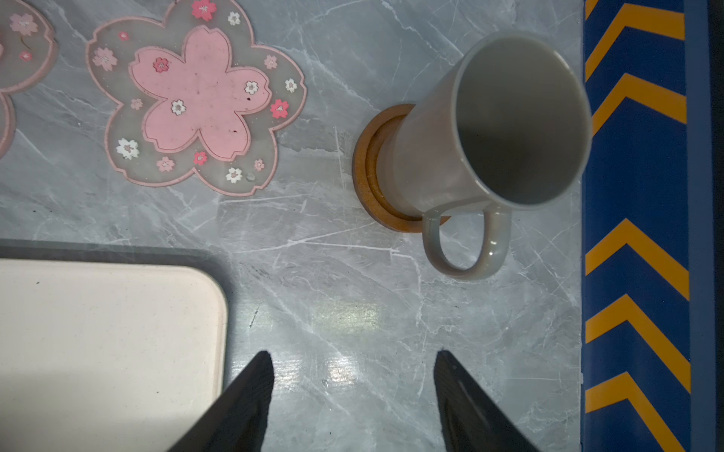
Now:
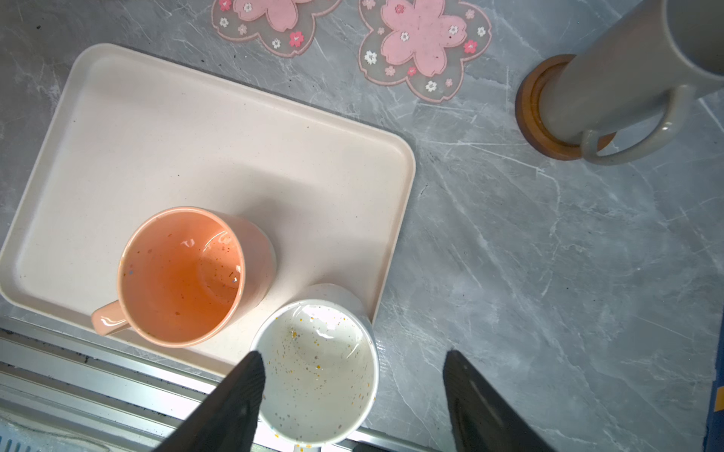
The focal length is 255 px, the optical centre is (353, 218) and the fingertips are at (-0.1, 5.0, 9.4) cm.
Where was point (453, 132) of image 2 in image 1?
[279, 230]
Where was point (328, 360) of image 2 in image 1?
out of view
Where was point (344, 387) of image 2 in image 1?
out of view
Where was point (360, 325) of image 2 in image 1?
out of view
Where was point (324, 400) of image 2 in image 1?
out of view
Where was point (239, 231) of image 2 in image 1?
out of view
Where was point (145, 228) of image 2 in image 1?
out of view
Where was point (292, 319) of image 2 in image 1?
out of view
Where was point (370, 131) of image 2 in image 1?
[143, 269]
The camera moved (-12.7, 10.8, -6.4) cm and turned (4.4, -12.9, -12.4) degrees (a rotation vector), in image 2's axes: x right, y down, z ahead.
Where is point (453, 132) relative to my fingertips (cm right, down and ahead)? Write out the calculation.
Match in image 1: (279, 230)
Lens distortion: small
Without the rotation = (279, 230) rotated by (-4.4, 12.9, 12.4) degrees = (335, 239)
Shift in x = 335 - 453 = -118 px
Pixels from centre = 335 - 353 = -18 px
Depth = (focal length * move right - pixels from centre * move ahead) / shift = (255 * (-12.7) - (-18) * (-6.4)) / (-118) = (-3238.5 - 115.2) / (-118) = -3353.7 / (-118) = 28.4 cm
Right of the camera: about 11.3 cm
Down from the camera: about -9.1 cm
Offset = (right, down, depth) - fingertips = (11.3, -9.1, 28.4) - (-0.1, 5.0, 9.4) = (11.4, -14.1, 19.0) cm
Between the fingers? no
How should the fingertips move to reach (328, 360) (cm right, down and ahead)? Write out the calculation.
Match in image 1: out of view, so can't triangulate
Depth by eye: about 25.3 cm
Right of the camera: about -2.5 cm
Down from the camera: about 13.2 cm
Offset = (right, down, depth) - fingertips = (-2.5, 13.2, 25.3) - (-0.1, 5.0, 9.4) = (-2.4, 8.2, 15.9) cm
Between the fingers? no
